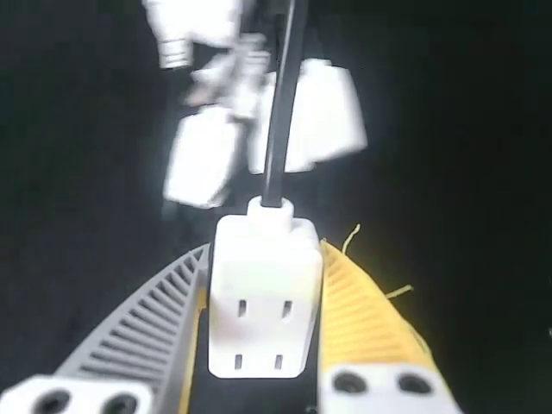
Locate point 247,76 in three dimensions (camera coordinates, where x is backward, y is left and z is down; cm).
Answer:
(-23.9, 1.2, -7.6)

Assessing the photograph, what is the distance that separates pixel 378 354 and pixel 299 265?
34mm

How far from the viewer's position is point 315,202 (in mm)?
254

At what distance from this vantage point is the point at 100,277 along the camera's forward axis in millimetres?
259

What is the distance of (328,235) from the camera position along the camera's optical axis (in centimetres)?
25.6

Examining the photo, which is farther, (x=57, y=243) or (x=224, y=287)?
(x=57, y=243)

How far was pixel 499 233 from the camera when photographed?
25.5 cm

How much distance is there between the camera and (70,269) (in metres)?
0.260

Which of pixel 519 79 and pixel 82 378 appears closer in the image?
pixel 82 378

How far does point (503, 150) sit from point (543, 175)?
0.103 ft

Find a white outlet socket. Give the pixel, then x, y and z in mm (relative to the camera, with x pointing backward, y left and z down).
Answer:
(258, 302), at (-117, 2, 30)

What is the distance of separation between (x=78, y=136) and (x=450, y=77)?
9.37 inches

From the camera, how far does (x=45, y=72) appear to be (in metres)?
0.250

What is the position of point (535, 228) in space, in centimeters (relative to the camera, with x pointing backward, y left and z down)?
(-25.4, -17.4, 1.8)

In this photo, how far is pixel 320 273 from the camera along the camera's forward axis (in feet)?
0.378

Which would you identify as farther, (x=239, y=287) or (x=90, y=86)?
(x=90, y=86)

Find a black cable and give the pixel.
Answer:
(280, 103)

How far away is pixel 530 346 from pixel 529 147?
131 mm

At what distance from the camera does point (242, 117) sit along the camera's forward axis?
0.797 ft
